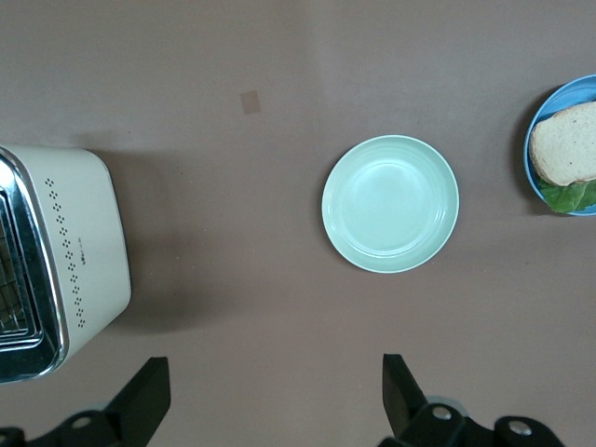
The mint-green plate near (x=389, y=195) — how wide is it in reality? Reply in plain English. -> Something like 19.9 cm.
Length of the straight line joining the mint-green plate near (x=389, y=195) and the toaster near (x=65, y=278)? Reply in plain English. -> 42.0 cm or so.
